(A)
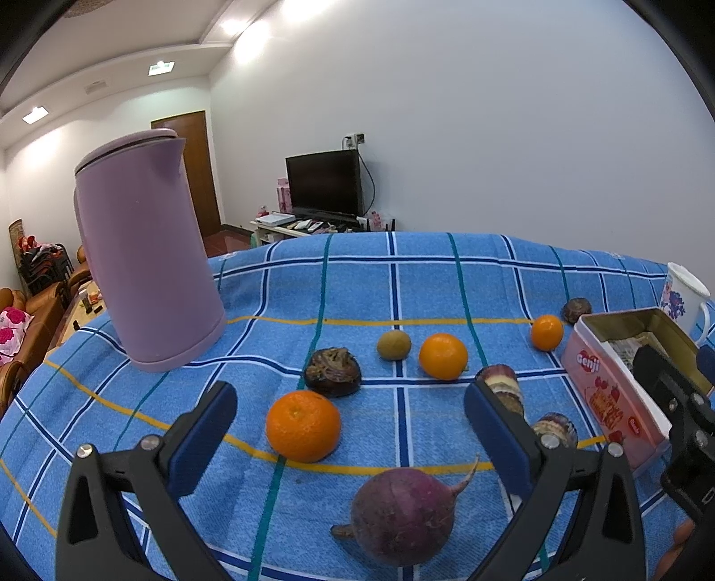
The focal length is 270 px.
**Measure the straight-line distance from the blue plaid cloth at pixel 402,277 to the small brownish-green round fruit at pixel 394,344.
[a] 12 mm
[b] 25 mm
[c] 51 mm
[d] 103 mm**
d

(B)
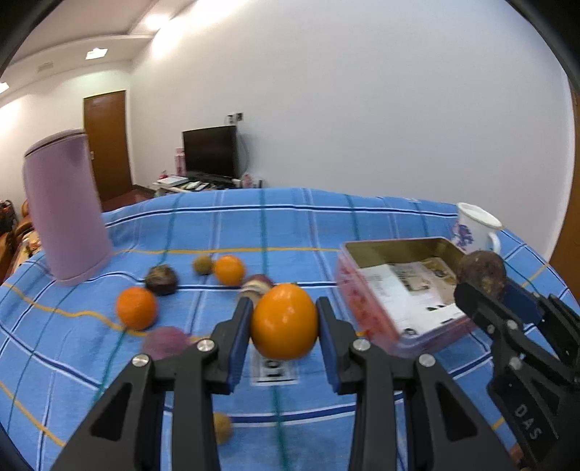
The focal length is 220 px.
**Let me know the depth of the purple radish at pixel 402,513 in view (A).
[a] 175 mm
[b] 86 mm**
b

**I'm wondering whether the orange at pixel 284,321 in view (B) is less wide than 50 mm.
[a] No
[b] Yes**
b

